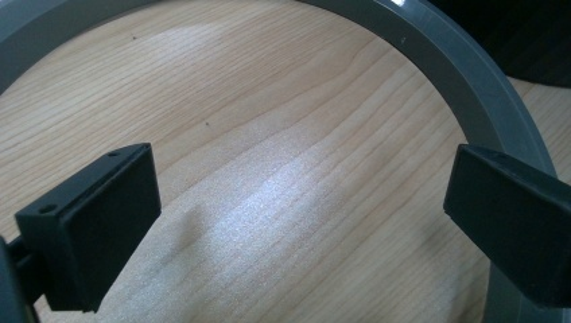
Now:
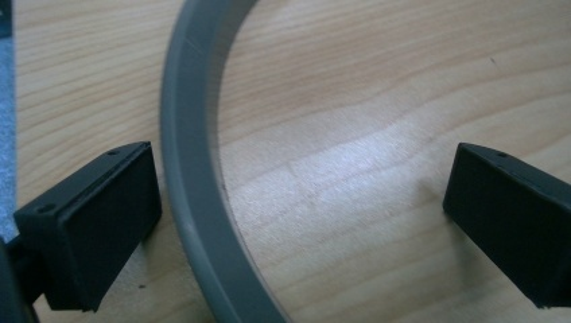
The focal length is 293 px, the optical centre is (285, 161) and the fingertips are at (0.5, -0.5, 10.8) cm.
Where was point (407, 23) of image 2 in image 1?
[129, 109]
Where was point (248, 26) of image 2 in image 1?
out of view
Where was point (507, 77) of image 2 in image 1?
[220, 137]
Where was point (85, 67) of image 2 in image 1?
out of view
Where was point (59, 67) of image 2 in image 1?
out of view
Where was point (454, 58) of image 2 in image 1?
[172, 132]
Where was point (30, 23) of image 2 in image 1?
out of view
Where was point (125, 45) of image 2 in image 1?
out of view
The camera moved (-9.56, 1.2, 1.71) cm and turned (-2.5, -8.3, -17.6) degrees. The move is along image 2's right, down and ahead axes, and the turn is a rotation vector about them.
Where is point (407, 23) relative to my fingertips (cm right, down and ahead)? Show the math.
Match in image 1: (129, 109)
Lens distortion: small
Without the rotation = (129, 109) rotated by (2.5, 8.3, 17.6) degrees = (201, 63)
Parallax in x = 201 - 407 = -206 px
Pixels from centre = 201 - 285 = -84 px
Depth = (focal length * move right - pixels from centre * move ahead) / parallax = (293 * (-9.56) - (-84) * 1.71) / (-206) = (-2801.08 - (-143.64)) / (-206) = -2657.44 / (-206) = 12.9 cm
Right of the camera = (x - centre x) * depth / focal length = (407 - 285) * 12.9 / 293 = 5.4 cm
Down from the camera = (y - centre y) * depth / focal length = (23 - 161) * 12.9 / 293 = -6.1 cm
Offset = (right, down, depth) - fingertips = (5.4, -6.1, 12.9) - (0.5, -0.5, 10.8) = (4.9, -5.6, 2.1) cm
Would closing now pinch that exact spot? no
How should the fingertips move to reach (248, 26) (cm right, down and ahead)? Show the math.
Match in image 1: out of view, so can't triangulate
Depth by eye: about 12.5 cm
Right of the camera = (x - centre x) * depth / focal length = (248 - 285) * 12.5 / 293 = -1.6 cm
Down from the camera = (y - centre y) * depth / focal length = (26 - 161) * 12.5 / 293 = -5.8 cm
Offset = (right, down, depth) - fingertips = (-1.6, -5.8, 12.5) - (0.5, -0.5, 10.8) = (-2.1, -5.3, 1.7) cm
Would closing now pinch that exact spot? no
